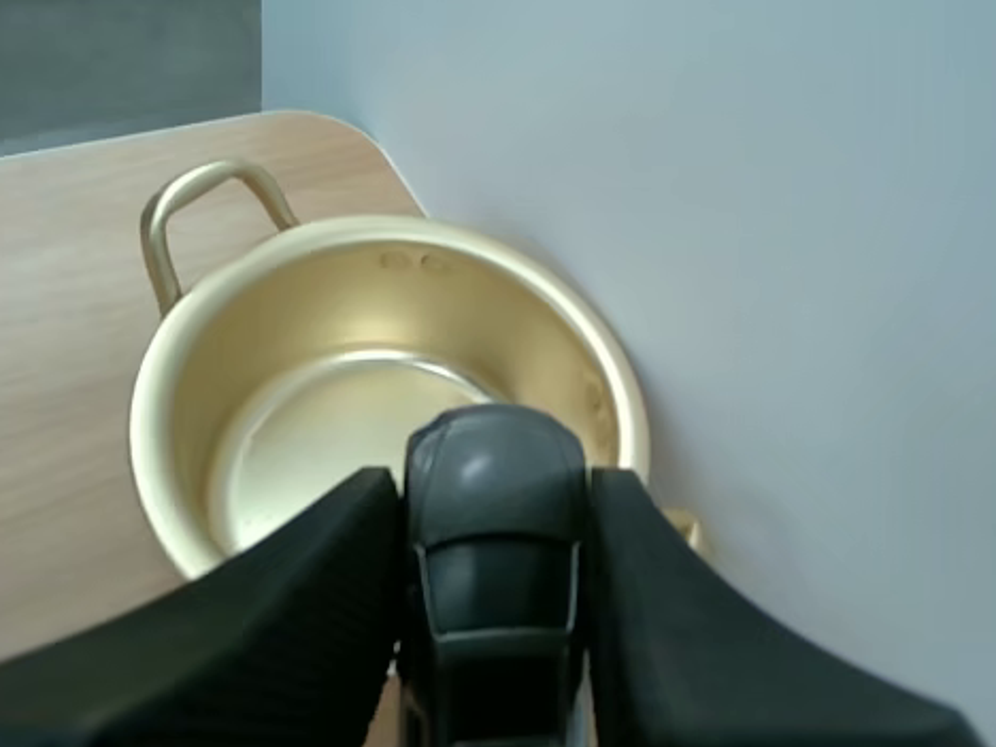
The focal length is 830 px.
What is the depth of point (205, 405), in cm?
29.1
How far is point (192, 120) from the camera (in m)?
1.33
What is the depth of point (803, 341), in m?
0.24
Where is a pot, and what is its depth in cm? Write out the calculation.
Location: (222, 375)
Edges: (134, 386), (572, 288)
Size in pixels = √((572 - 134)² + (386 - 288)²) = 449 px
Physical size ≈ 15.3 cm
Distance = focal length × physical size / size in pixels = 830 × 15.3 / 449 = 28.3 cm
